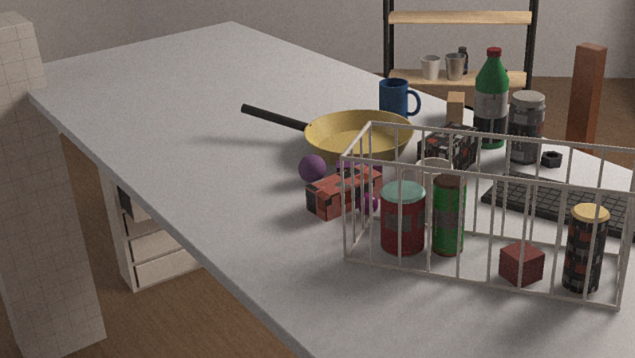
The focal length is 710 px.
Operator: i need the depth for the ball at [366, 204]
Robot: 1.28 metres from the camera.
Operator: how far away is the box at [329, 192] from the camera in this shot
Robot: About 1.28 metres.
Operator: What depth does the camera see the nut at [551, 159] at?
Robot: 1.42 metres, roughly.
